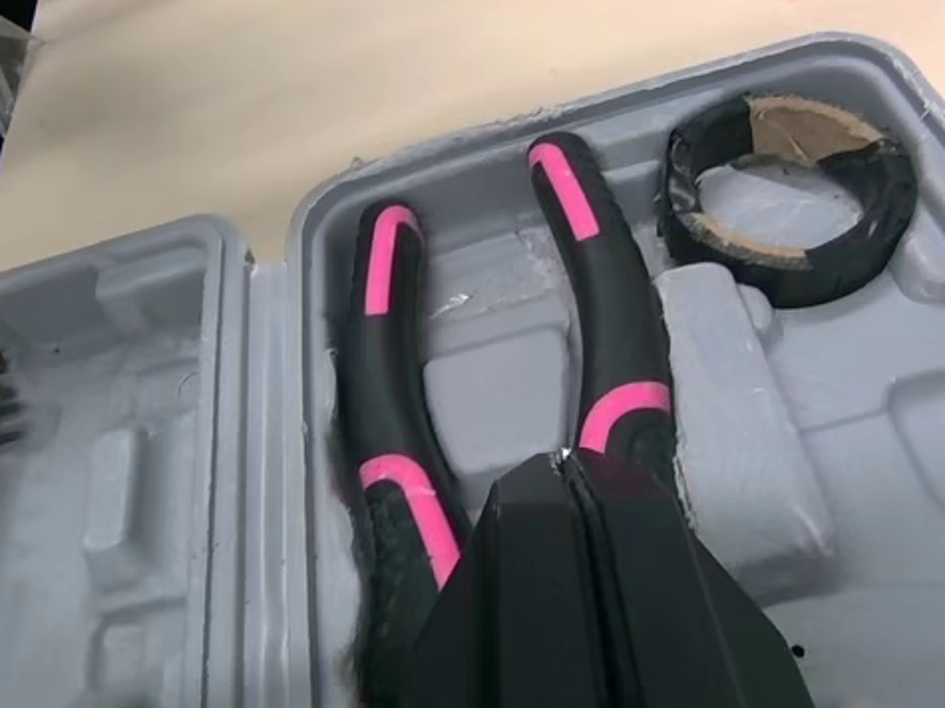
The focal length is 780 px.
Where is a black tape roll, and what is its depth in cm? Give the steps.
Pixel: (792, 130)
Endpoints: (668, 144), (895, 245)
Size in the image = √((895 - 668)² + (245 - 144)²) = 248 px
True size ≈ 4.5 cm
Depth = focal length × true size / size in the image = 780 × 4.5 / 248 = 14.2 cm
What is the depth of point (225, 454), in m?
0.131
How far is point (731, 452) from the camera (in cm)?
11.7
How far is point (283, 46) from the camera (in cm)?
23.2
